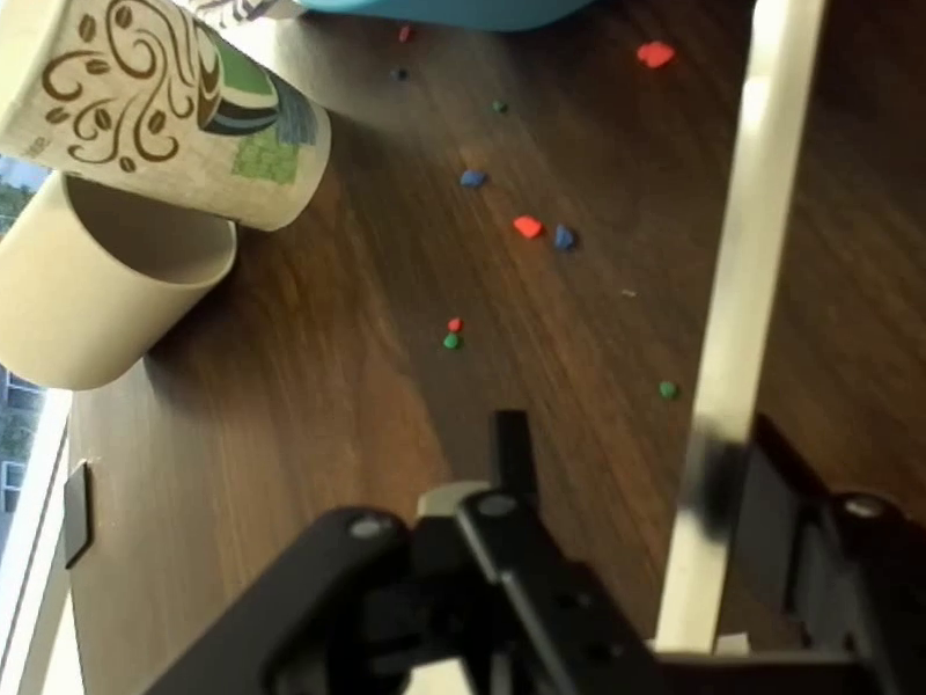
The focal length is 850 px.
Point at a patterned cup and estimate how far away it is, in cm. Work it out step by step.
Pixel: (117, 96)
Edge pixels: (130, 190), (182, 9)
Apparent size = √((182 − 130)² + (190 − 9)²) = 188 px
Actual size ≈ 6.6 cm
Distance = focal length × actual size / apparent size = 850 × 6.6 / 188 = 29.8 cm
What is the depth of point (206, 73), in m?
0.300
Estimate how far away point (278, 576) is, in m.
0.109
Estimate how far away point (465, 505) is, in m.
0.126
